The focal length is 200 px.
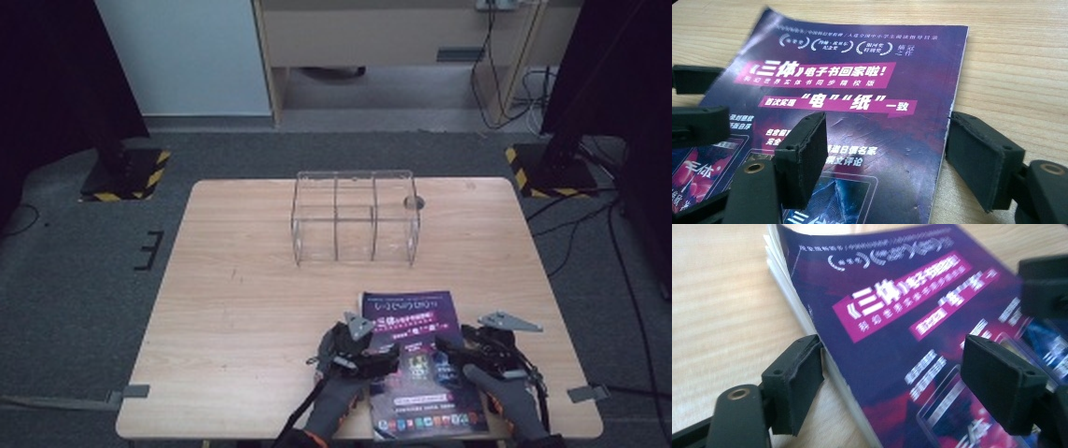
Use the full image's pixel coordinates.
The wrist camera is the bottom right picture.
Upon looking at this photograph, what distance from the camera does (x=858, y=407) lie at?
82 millimetres

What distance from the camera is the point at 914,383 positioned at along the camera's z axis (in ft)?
0.292

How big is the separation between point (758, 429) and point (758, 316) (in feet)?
0.276

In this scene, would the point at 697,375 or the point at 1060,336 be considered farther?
the point at 1060,336

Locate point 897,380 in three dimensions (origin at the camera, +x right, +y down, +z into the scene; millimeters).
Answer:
(12, 19, 88)

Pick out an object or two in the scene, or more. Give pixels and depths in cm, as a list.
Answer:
- magazine (906,318): 10.7 cm

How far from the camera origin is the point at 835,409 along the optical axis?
0.330 ft

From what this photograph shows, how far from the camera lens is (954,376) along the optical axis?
9.4 centimetres

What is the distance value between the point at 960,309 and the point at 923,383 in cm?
6.1

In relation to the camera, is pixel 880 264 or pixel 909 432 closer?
pixel 909 432

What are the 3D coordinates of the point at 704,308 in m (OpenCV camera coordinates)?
(-0.092, -0.015, 0.112)

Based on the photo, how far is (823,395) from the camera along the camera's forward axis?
0.095 metres

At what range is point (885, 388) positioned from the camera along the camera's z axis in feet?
0.280

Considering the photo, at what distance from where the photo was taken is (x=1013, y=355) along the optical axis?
0.070 metres

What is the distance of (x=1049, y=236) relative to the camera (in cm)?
25.3

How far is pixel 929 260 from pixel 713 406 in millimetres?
162

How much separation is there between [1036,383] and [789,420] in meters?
0.077

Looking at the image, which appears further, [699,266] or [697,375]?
[699,266]
